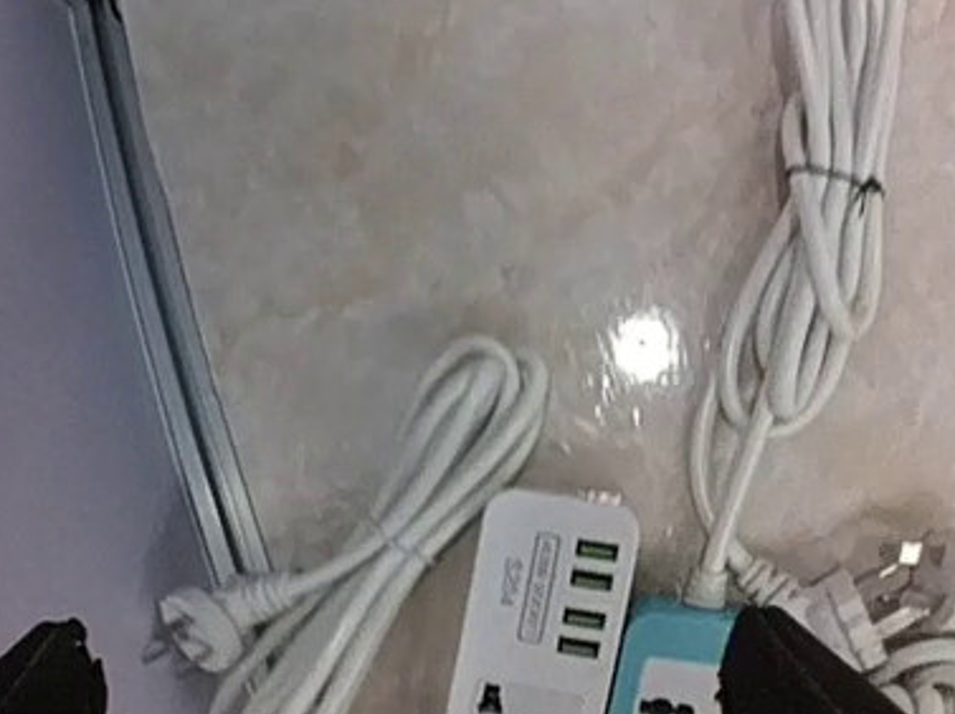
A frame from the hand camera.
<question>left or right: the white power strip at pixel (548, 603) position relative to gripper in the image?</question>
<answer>right</answer>
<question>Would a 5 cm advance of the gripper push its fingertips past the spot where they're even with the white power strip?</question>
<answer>no</answer>
